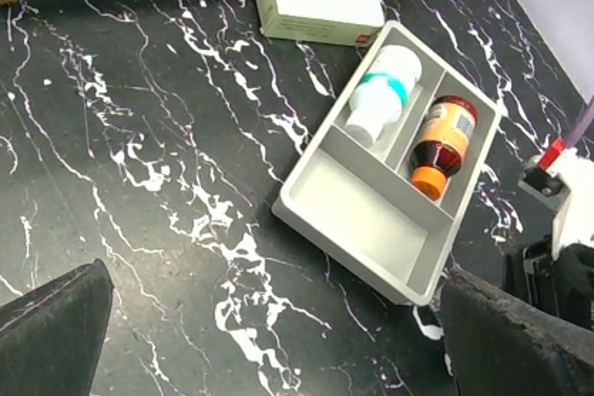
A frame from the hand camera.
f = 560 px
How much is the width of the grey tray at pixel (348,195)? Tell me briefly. Approximately 14.3 cm.
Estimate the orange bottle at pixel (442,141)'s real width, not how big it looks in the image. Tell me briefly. Close to 4.1 cm.
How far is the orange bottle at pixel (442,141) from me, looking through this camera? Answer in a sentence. It's 47.7 cm away.
